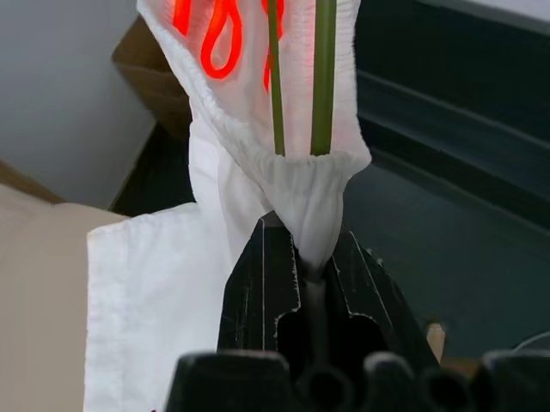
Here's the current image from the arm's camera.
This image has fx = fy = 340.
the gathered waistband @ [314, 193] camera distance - 6.6 centimeters
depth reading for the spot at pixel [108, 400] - 27.2 centimeters
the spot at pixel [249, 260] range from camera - 6.7 centimeters
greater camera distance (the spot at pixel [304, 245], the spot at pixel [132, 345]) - The spot at pixel [132, 345]
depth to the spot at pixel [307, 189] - 6.6 centimeters
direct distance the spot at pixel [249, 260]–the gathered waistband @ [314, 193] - 1.8 centimeters
